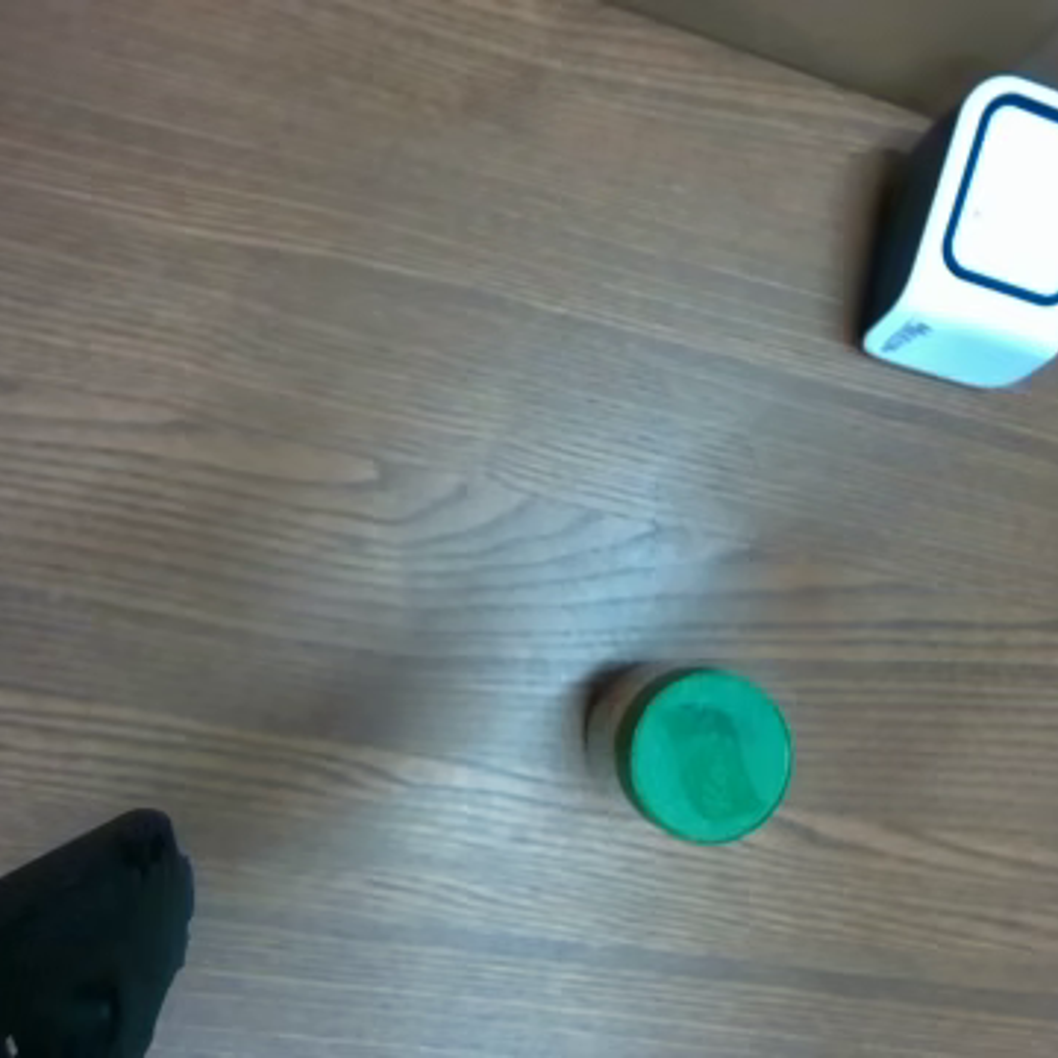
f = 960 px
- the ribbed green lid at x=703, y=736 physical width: 6.7cm
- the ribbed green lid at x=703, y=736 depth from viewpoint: 36.6cm
